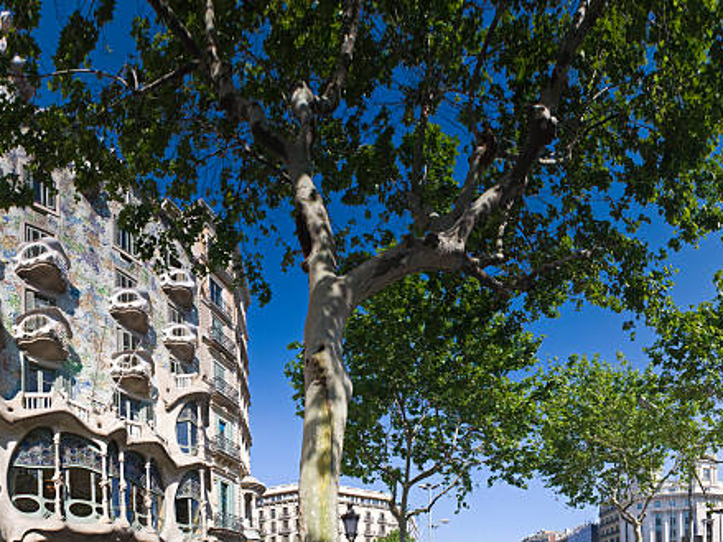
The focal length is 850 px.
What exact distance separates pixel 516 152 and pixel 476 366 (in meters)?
17.5

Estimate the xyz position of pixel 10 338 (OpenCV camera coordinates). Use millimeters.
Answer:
(-11551, 2230, 28805)

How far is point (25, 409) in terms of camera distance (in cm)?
2776

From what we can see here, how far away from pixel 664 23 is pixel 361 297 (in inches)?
217

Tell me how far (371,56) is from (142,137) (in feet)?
11.6

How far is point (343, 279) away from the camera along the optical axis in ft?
28.0

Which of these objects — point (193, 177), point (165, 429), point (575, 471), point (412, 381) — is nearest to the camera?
point (193, 177)

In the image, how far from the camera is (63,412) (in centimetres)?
2847

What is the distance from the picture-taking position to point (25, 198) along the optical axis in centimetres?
1166

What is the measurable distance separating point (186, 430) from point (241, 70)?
25.7 meters

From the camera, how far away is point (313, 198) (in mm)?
9019

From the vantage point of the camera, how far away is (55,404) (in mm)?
28584

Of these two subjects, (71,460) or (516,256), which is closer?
(516,256)

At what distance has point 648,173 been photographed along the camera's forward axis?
1199 centimetres

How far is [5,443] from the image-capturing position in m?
27.2

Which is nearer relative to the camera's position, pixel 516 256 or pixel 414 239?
pixel 414 239

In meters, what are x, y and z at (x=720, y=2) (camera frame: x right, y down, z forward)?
(4.35, -3.26, 10.03)

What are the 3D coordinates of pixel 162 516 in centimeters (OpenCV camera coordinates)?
(-769, 950, 3340)

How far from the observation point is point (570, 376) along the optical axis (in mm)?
42599

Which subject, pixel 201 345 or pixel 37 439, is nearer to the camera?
pixel 37 439

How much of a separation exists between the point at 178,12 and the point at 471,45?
161 inches

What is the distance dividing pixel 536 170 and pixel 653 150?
1862mm

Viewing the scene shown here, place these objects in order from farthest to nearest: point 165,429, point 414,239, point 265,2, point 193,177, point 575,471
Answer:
point 575,471
point 165,429
point 193,177
point 265,2
point 414,239
